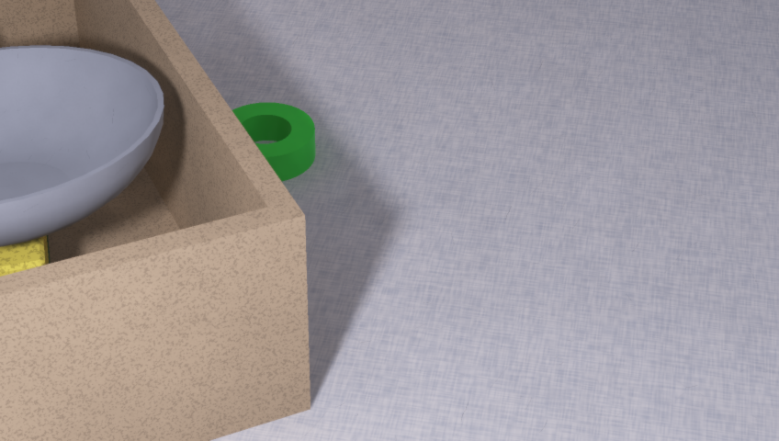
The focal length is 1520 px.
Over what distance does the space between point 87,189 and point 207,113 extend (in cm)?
8.5

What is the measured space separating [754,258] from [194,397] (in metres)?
0.334

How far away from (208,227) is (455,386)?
168 mm

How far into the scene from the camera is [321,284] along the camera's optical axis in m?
0.830

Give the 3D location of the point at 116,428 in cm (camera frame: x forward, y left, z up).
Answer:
(70.2, 12.7, -9.6)

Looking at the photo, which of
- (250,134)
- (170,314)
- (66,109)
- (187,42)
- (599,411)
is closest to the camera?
(170,314)

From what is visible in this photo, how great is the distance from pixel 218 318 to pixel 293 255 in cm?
4.5

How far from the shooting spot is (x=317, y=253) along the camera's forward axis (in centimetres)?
85.2

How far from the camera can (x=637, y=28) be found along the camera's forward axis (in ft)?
3.469

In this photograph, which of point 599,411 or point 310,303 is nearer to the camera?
point 599,411

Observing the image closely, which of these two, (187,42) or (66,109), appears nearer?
(66,109)

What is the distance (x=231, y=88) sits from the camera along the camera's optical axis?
3.246 feet

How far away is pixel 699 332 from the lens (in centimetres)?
80.1

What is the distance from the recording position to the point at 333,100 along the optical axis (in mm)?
979

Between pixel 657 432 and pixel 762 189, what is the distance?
0.734ft

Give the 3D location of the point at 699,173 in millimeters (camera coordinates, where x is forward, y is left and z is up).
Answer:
(918, -188, 29)

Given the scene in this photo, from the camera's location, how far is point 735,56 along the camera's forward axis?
102.9 centimetres

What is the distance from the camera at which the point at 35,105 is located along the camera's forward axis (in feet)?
2.660

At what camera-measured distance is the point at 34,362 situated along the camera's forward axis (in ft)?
2.165

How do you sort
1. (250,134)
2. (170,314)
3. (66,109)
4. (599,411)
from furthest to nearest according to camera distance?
(250,134) > (66,109) > (599,411) > (170,314)

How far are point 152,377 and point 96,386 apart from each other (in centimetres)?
2.6

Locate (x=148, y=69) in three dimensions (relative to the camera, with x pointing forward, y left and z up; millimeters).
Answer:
(836, 133, 83)

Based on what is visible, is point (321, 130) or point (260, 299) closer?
point (260, 299)
